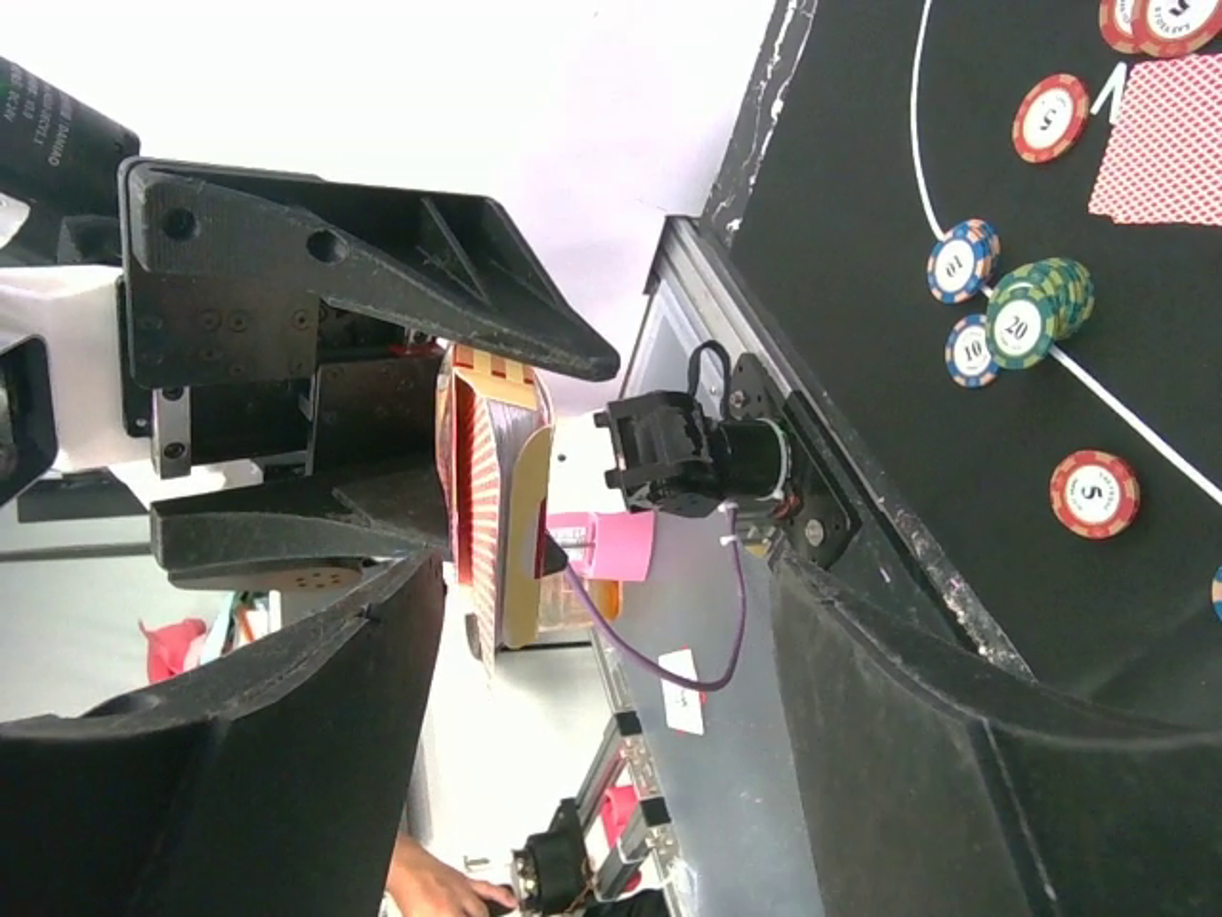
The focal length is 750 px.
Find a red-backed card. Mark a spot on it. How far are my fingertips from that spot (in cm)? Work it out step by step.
Where the fingertips would meet: pixel (604, 565), depth ≈ 14.9 cm
Red-backed card: pixel (1159, 172), depth ≈ 31.8 cm
Ahead = object depth − fingertip depth = 31.8 − 14.9 = 16.9 cm
Right of the fingertips ≈ 23.7 cm
Down from the fingertips ≈ -14.6 cm
Total distance = √(ahead² + right² + down²) = √(16.9² + 23.7² + (-14.6)²) = 32.6 cm
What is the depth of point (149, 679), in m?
2.51
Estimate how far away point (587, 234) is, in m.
0.77
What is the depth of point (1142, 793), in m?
0.05
